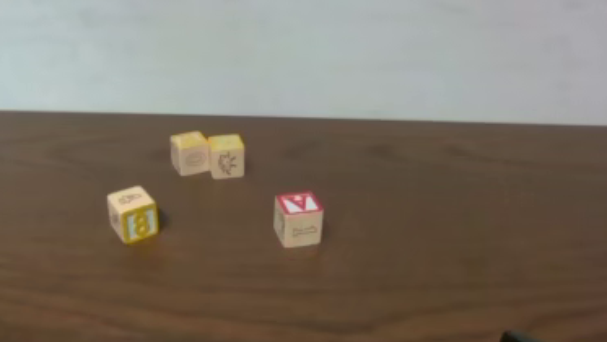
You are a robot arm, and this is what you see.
Is point <49, 171> in excess of 0.6m from the lens? True or false? False
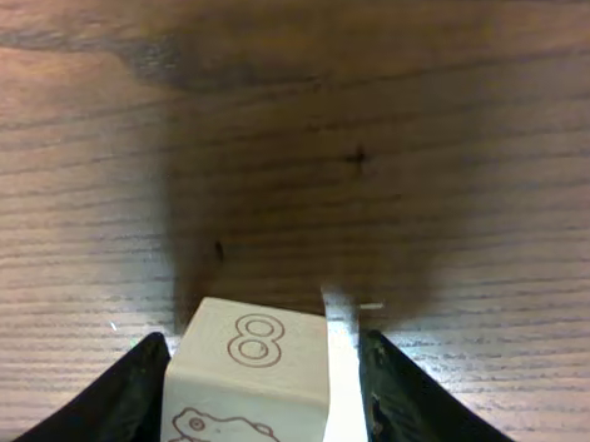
Is the pale block at <267, 368> in excess of 0.04m from the lens? True or false? True
